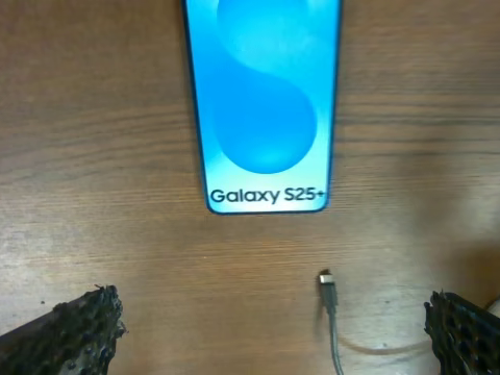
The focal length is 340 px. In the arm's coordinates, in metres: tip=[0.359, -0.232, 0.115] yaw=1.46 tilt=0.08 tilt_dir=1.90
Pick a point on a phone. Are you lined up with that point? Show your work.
Phone: at (261, 42)
Spot straight below the gripper: (264, 168)
Gap right in the picture ≈ 0.000 m
Gap up in the picture ≈ 0.067 m
Picture right, in the arm's axes = (cos(yaw), sin(yaw)) = (cos(1.46), sin(1.46)) = (0.111, 0.994)
Picture up, in the arm's axes = (-sin(yaw), cos(yaw)) = (-0.994, 0.111)
Move = gap right · picture right + gap up · picture up = 0.000 · (0.111, 0.994) + 0.067 · (-0.994, 0.111) = (-0.067, 0.007) m
Goal = tip + move = (0.359, -0.232) + (-0.067, 0.007) = (0.292, -0.225) m
Distance to move = √((-0.067)² + 0.007²) = 0.067 m
Lined up (within 0.02 m)? 0.067 ≥ 0.02, so no
